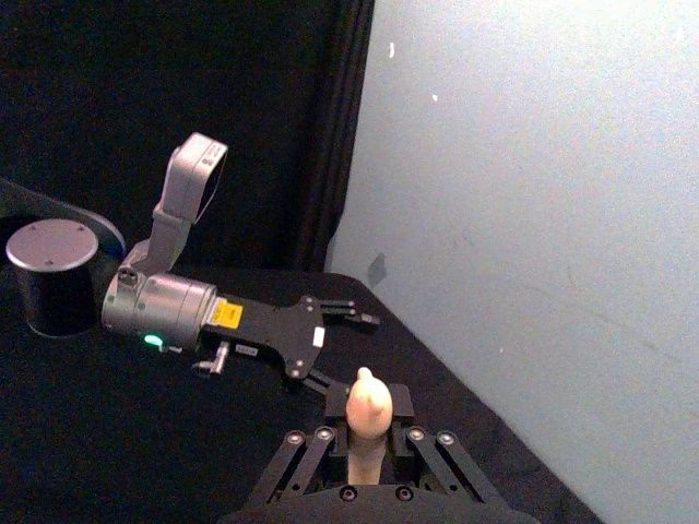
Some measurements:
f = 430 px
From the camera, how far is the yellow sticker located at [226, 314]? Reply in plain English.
The camera is 13.7 inches from the yellow sticker located at [226, 314].
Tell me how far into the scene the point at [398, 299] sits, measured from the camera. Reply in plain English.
The depth is 30.0 inches.
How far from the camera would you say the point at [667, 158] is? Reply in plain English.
I'd say 15.0 inches.
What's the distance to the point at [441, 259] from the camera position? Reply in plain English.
It's about 26.0 inches away.
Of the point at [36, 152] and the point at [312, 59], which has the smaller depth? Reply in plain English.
The point at [36, 152] is nearer.
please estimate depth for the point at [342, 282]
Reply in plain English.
Estimated at 33.9 inches.
